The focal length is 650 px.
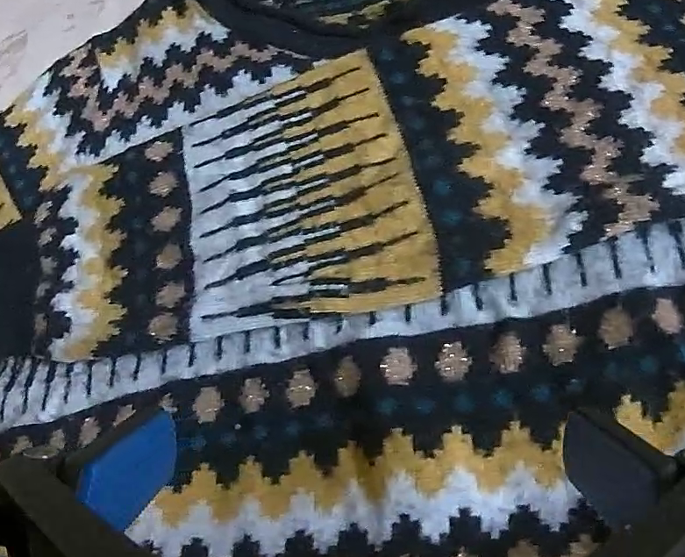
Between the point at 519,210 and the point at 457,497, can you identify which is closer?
the point at 457,497

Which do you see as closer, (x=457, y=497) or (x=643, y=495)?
(x=643, y=495)

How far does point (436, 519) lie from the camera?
180 millimetres

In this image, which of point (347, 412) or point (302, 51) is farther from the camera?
point (302, 51)

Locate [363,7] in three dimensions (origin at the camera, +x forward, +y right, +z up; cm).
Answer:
(28.7, 0.9, 12.6)

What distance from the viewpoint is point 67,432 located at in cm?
23.1

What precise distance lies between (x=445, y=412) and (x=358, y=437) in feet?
0.093

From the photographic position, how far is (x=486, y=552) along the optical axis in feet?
0.558

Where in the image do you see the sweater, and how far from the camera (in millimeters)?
[453, 182], 228 millimeters

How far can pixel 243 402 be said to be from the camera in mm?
217

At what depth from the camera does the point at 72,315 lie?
0.252 meters

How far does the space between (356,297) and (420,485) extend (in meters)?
0.066

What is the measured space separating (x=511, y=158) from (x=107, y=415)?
0.574 ft

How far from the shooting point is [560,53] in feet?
0.783

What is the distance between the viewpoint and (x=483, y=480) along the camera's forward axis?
0.182 meters

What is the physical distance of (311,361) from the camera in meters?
0.216

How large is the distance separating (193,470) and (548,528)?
0.115 m

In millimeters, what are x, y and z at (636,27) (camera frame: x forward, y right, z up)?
(234, 119, 103)
